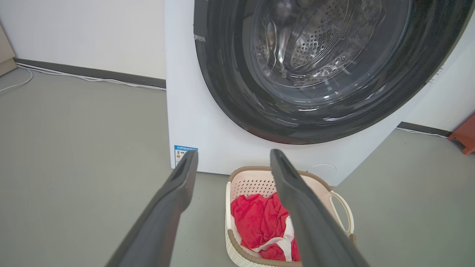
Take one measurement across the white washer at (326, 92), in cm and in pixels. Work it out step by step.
Actual size ≈ 63.5 cm
Opposite edges: (166, 92), (426, 92)
Size in pixels = 426 - 166 = 260 px
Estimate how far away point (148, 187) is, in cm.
56.2
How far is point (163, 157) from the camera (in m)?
0.655
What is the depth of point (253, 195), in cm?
56.9
